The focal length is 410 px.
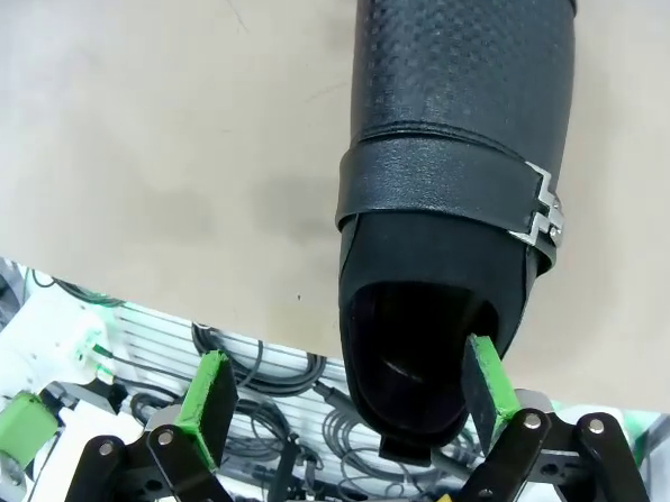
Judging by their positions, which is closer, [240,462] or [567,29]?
[567,29]

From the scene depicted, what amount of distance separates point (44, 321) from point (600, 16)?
715mm

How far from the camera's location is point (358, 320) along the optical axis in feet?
0.459

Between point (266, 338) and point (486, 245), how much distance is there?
21.5cm

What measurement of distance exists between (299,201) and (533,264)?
0.131 meters

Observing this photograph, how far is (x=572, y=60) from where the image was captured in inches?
4.84

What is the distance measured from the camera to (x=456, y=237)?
106 millimetres

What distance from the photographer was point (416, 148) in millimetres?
107

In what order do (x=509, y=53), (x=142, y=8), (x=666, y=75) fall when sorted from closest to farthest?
(x=509, y=53)
(x=666, y=75)
(x=142, y=8)

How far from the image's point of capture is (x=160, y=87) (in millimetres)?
199

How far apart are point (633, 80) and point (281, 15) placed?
0.542 ft

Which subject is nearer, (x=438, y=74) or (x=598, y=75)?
(x=438, y=74)

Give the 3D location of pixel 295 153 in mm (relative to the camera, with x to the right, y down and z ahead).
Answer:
(-20, -50, 204)

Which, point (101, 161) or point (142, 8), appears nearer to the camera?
point (142, 8)

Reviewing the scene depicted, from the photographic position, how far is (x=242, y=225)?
238 millimetres

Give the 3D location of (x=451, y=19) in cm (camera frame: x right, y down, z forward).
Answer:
(3.5, -7.1, 10.7)

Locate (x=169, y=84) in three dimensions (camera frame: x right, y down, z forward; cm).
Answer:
(-9.0, -9.1, 19.8)

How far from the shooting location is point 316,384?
0.509 meters

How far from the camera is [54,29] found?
189mm

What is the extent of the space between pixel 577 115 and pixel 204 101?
0.186 m

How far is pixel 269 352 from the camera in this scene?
51.1 centimetres

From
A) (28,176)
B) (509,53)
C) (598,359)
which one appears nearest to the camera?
(509,53)

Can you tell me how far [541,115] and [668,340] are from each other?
210 millimetres
